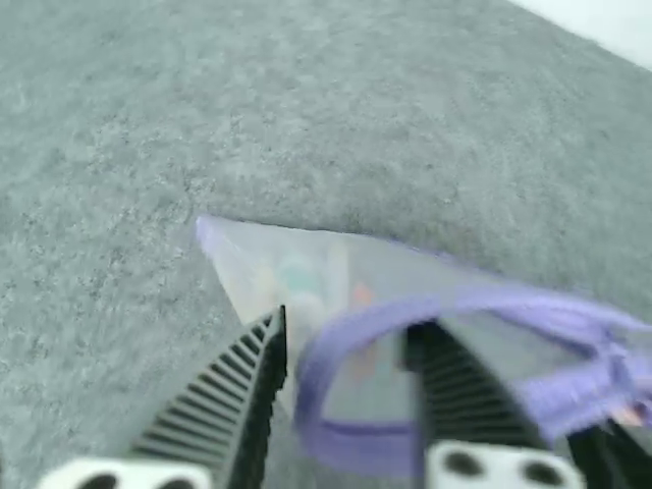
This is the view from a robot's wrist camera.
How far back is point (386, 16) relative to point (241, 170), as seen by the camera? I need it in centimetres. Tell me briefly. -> By about 6 cm.
